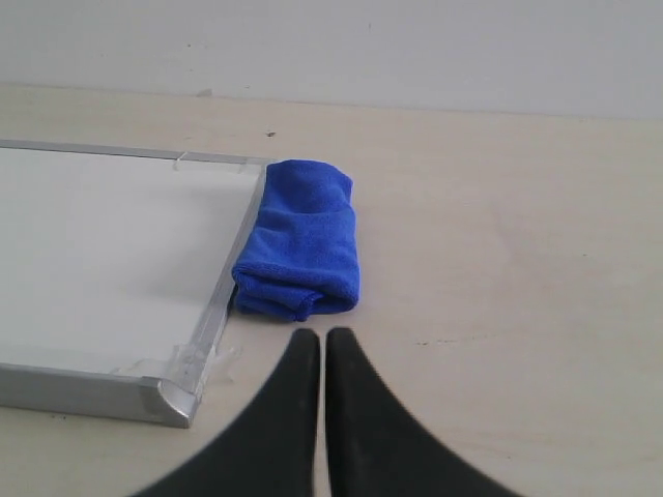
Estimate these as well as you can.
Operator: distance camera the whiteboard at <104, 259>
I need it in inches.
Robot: 15.9 inches.
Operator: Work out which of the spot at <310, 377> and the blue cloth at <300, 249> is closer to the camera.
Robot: The spot at <310, 377>.
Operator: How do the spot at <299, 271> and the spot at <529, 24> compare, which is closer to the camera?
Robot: The spot at <299, 271>.
